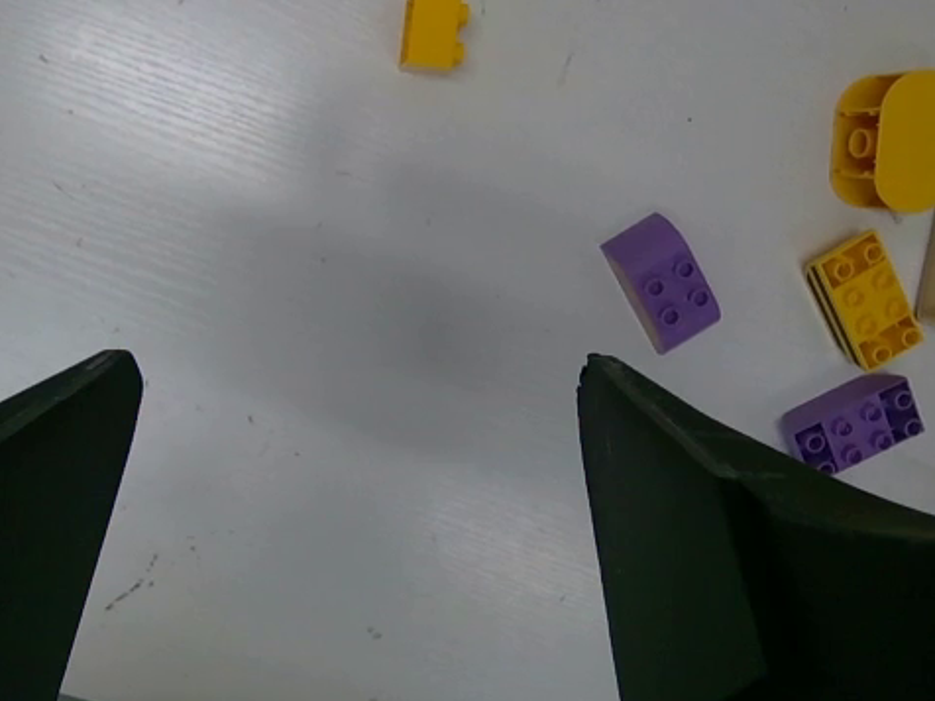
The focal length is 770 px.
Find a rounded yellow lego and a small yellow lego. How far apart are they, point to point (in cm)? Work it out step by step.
Rounded yellow lego: at (898, 122), depth: about 33.5 cm
Small yellow lego: at (437, 12), depth: about 31.3 cm
Offset across the image: about 20.9 cm
Depth offset = 33.5 - 31.3 = 2.2 cm
Total distance = sqrt(offset across the image^2 + depth offset^2) = sqrt(20.9^2 + 2.2^2) = 21.0 cm
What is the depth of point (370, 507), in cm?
38.1
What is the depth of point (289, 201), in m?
0.35
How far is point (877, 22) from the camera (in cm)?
35.7
